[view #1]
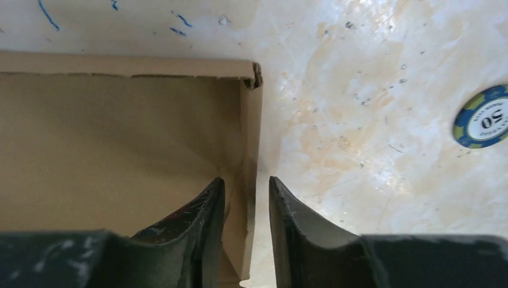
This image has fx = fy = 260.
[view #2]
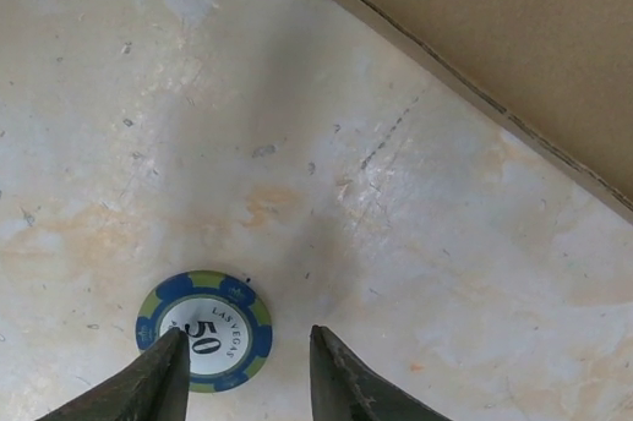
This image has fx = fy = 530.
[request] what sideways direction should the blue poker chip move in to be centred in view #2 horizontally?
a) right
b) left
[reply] a
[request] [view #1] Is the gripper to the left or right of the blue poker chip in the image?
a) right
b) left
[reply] b
